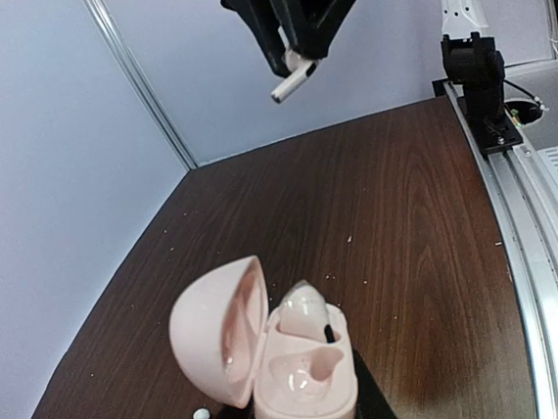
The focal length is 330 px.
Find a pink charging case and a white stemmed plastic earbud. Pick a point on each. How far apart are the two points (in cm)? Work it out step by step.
Pink charging case: pixel (231, 349), depth: about 6.1 cm
White stemmed plastic earbud: pixel (303, 305), depth: about 7.5 cm
Difference across the image: about 1.6 cm
Depth difference = 7.5 - 6.1 = 1.4 cm
Straight-line distance = sqrt(difference across the image^2 + depth difference^2) = sqrt(1.6^2 + 1.4^2) = 2.1 cm
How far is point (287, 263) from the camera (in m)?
0.427
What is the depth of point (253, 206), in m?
0.586
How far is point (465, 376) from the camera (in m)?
0.220
